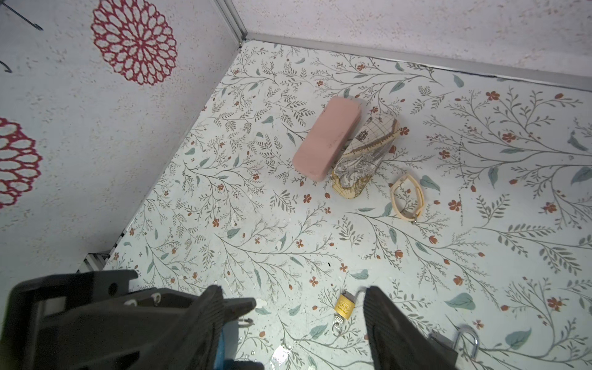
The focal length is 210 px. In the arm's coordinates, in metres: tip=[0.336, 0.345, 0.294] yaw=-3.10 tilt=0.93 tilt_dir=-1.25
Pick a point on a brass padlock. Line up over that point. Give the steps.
Brass padlock: at (344, 307)
Spot straight below the gripper: (351, 282)
Error right in the image ≈ -0.014 m
Error up in the image ≈ -0.031 m
Image right, in the arm's axes = (cos(yaw), sin(yaw)) = (cos(-3.10), sin(-3.10)) = (-0.999, -0.042)
Image up, in the arm's axes = (-sin(yaw), cos(yaw)) = (0.042, -0.999)
Move = error right · image right + error up · image up = -0.014 · (-0.999, -0.042) + (-0.031) · (0.042, -0.999) = (0.013, 0.032) m
Target = tip + move = (0.336, 0.345) + (0.013, 0.032) = (0.349, 0.377) m
Length of the move = √(0.013² + 0.032²) = 0.035 m
Lined up before the move (within 0.02 m)? 0.035 ≥ 0.02, so no
